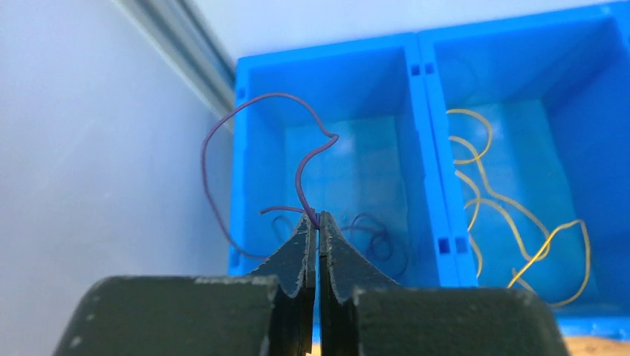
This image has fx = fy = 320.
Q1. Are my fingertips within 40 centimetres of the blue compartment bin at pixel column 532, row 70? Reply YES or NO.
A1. YES

